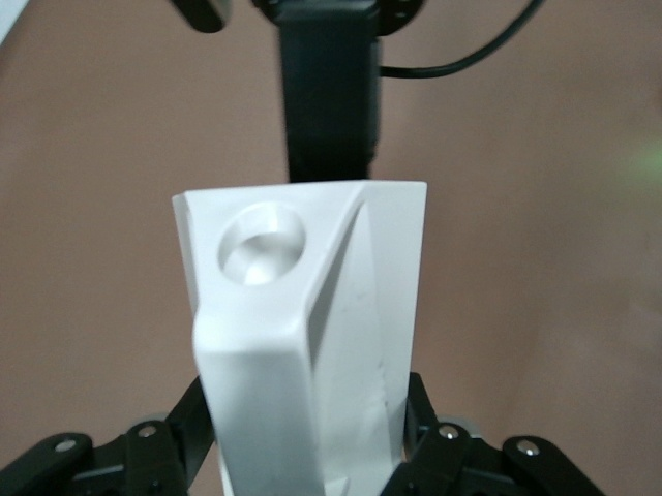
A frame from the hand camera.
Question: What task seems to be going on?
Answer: Gripping or handling a white object

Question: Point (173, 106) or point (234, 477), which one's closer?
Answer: point (234, 477)

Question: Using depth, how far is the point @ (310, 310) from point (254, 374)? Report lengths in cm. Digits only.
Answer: 2.7

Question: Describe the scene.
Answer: A white, angular object with a round recess is in the center, between black gripper parts at the bottom of the view. A black bar stands behind it, with a black cable curving off to the upper right. The background is a plain brownish surface.

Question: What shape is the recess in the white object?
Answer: The recess is round.

